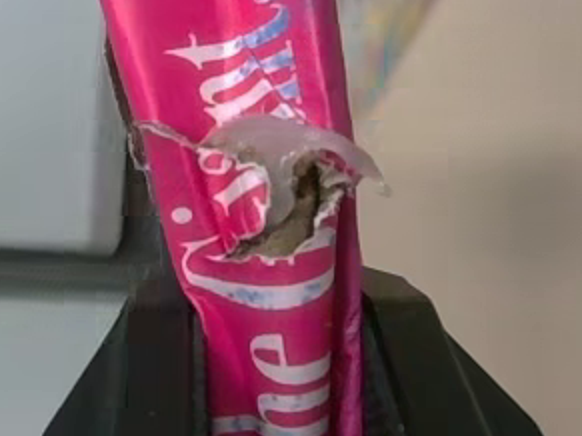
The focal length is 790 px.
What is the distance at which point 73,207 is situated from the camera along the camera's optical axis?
2.452 feet

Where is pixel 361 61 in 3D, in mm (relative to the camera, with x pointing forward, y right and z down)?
(507, 42, -98)

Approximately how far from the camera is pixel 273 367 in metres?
0.072

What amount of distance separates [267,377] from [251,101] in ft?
0.083

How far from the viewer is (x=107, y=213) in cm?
76.0

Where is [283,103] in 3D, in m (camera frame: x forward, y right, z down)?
(0.072, -0.001, -0.010)

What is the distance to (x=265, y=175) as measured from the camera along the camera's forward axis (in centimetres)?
6.8

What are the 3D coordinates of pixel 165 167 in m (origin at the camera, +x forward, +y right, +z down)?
(0.072, -0.012, -0.005)

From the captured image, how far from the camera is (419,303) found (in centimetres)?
7.8

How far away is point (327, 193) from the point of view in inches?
2.75

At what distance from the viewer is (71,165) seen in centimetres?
74.2

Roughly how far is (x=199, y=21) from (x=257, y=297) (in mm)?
26

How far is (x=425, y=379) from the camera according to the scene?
0.069 meters

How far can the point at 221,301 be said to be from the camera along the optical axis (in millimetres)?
72
